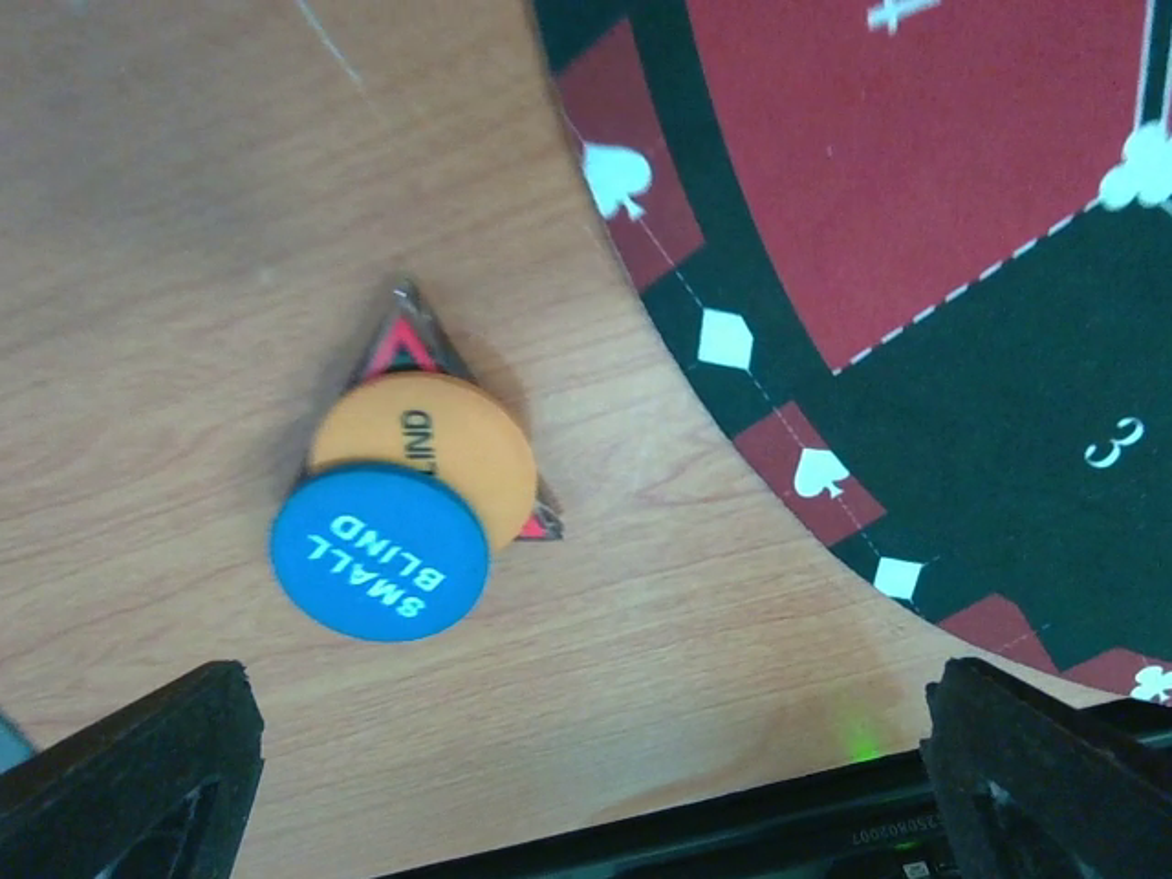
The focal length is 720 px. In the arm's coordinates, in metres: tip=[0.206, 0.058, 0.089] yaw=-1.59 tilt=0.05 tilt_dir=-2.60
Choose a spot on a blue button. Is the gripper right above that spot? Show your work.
Blue button: pixel (379, 550)
Spot straight below the gripper: (581, 433)
Offset right in the image ≈ -0.045 m
Offset up in the image ≈ -0.018 m
Image right, in the arm's axes = (cos(yaw), sin(yaw)) = (cos(-1.59), sin(-1.59)) = (-0.019, -1.000)
Image up, in the arm's axes = (-sin(yaw), cos(yaw)) = (1.000, -0.019)
Move = offset right × image right + offset up × image up = -0.045 × (-0.019, -1.000) + (-0.018) × (1.000, -0.019) = (-0.017, 0.045) m
Goal = tip + move = (0.206, 0.058) + (-0.017, 0.045) = (0.189, 0.103) m
Distance to move = √((-0.017)² + 0.045²) = 0.048 m
Lined up (within 0.02 m)? 0.048 ≥ 0.02, so no
